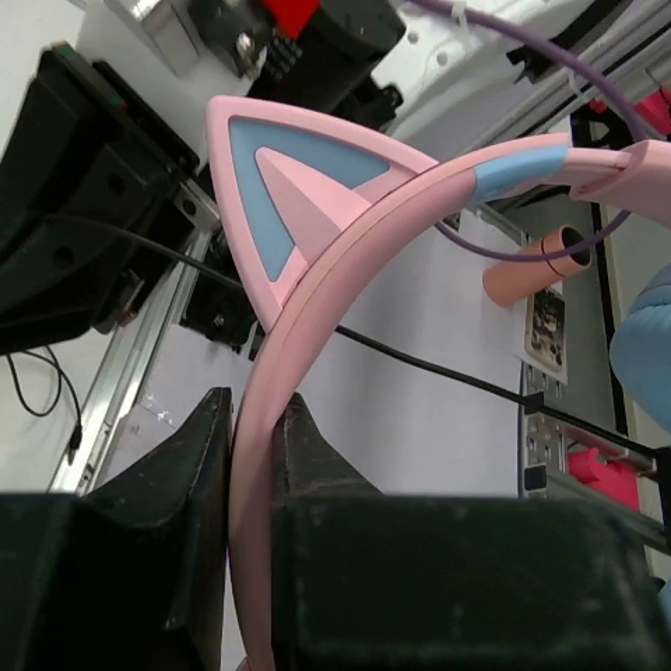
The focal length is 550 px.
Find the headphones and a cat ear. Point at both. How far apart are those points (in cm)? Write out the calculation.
Headphones: pixel (323, 196), depth ≈ 11.7 cm
Cat ear: pixel (295, 171), depth ≈ 11.7 cm
Gap across the image ≈ 0.8 cm
Depth gap = 11.7 - 11.7 = 0.0 cm
Distance = √(gap across the image² + depth gap²) = √(0.8² + 0.0²) = 0.8 cm
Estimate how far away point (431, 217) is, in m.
0.119
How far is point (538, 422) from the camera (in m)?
0.768
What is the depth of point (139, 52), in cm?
16.4
